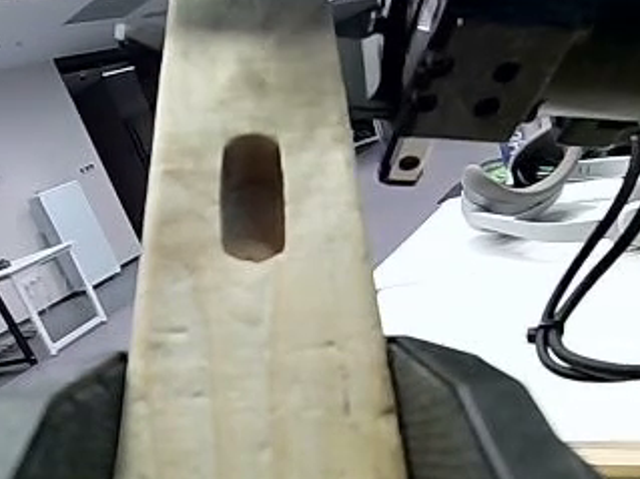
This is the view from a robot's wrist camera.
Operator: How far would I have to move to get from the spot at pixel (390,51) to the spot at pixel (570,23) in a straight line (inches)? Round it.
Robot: 2 in
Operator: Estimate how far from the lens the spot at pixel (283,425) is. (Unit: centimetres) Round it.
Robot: 8 cm
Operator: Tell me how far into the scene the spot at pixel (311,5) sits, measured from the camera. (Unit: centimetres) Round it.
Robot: 15 cm
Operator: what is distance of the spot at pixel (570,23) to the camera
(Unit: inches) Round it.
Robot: 7 in
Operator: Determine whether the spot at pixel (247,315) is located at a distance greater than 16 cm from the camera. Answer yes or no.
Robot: no
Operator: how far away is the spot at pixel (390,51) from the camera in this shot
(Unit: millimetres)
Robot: 199 mm
